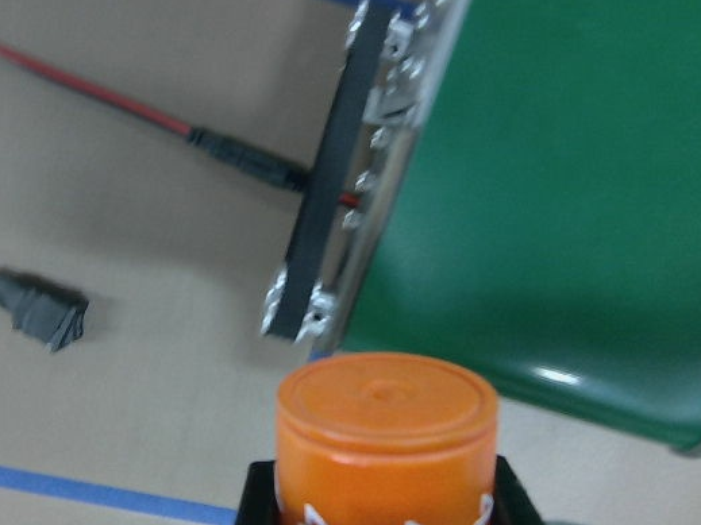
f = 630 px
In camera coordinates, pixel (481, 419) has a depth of 0.122 m.
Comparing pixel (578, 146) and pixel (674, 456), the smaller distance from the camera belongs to pixel (578, 146).
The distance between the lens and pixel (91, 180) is 0.259 m.
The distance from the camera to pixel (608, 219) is 0.223 m.
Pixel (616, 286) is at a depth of 0.227 m.
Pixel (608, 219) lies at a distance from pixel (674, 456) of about 0.176 m.
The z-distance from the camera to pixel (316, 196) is 0.217 m.
